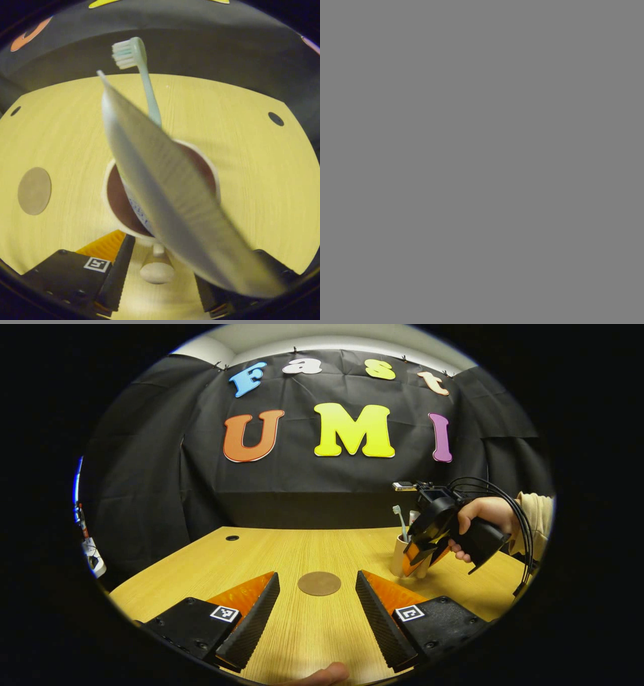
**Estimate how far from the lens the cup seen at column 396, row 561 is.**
0.316 m

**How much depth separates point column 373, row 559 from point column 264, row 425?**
0.178 m

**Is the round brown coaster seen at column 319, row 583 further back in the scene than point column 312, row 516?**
nope

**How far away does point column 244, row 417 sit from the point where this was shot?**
0.557 m

